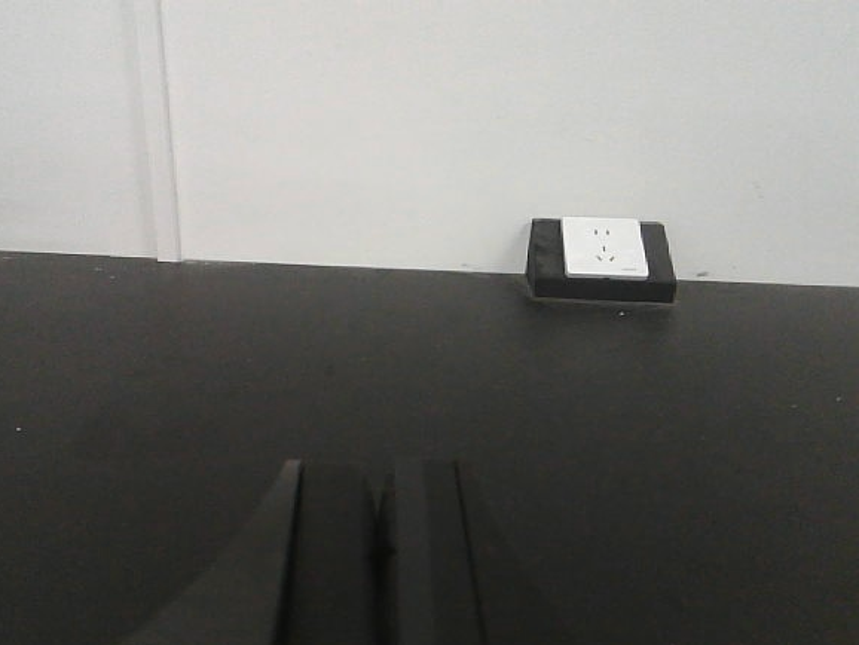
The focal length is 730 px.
**Quick check: width of the small white outlet box?**
approximately 8.5 centimeters

**How far does the small white outlet box lie from the point of view of this shot?**
approximately 79.3 centimeters

